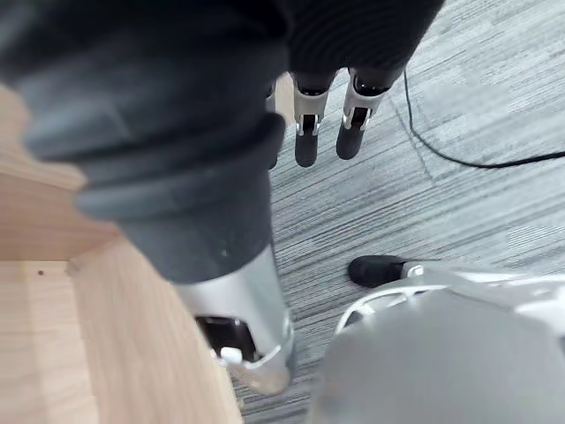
Operator: I need to know: is pixel (x=409, y=244) nearer the camera than pixel (x=304, y=56) is? Answer yes or no.
Robot: No.
Operator: Is pixel (x=267, y=301) at less than 3 cm from the camera? Answer yes or no.
Robot: No.
Operator: What's farther from the viewpoint: pixel (x=267, y=175) or pixel (x=379, y=218)?
Robot: Between pixel (x=267, y=175) and pixel (x=379, y=218), the more distant from the lens is pixel (x=379, y=218).
Operator: Give an estimate of the distance between pixel (x=267, y=175) and pixel (x=545, y=64).
Robot: The 3D distance between pixel (x=267, y=175) and pixel (x=545, y=64) comes to 75.8 cm.
Operator: Estimate depth: pixel (x=545, y=64).
Robot: The camera sees pixel (x=545, y=64) at a depth of 51.3 cm.
Operator: How far is pixel (x=267, y=301) away from pixel (x=489, y=67)?
Robot: Between pixel (x=267, y=301) and pixel (x=489, y=67), the distance is 72.9 cm.
